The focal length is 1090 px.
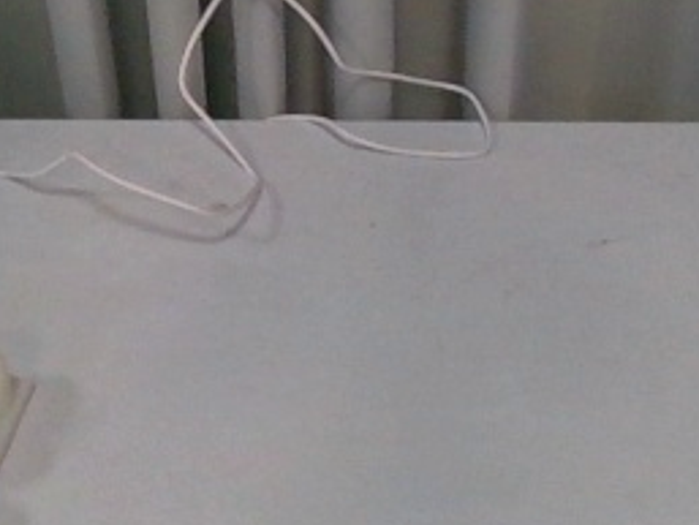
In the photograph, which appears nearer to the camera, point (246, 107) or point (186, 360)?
point (186, 360)

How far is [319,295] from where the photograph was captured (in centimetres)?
46.7

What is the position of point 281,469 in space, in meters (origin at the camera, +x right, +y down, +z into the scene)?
(-0.024, 0.072, 0.383)

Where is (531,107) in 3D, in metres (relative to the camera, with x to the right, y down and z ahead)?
(0.108, -0.093, 0.645)

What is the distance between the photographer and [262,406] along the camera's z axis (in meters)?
0.409

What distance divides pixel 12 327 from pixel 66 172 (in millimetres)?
129

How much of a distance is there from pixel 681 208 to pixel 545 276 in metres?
0.096

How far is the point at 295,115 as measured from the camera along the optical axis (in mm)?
609

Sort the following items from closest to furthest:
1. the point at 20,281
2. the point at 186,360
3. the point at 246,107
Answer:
the point at 186,360 < the point at 20,281 < the point at 246,107

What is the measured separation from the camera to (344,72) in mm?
610

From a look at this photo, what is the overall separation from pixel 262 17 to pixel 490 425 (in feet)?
0.944

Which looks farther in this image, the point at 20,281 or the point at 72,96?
the point at 72,96

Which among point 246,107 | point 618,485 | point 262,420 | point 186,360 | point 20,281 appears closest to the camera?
point 618,485

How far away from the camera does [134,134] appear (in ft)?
1.932

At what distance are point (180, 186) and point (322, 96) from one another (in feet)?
0.408

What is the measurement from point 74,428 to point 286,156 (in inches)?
8.55

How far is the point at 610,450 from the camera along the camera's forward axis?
39.1 cm

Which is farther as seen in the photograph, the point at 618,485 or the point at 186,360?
the point at 186,360

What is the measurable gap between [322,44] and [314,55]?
0.037 ft

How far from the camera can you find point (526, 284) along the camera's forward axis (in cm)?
47.4

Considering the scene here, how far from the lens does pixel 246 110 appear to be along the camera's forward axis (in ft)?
2.034

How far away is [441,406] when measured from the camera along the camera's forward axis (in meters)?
0.410

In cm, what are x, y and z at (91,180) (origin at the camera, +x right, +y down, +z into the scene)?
(-13.1, -4.2, 54.7)
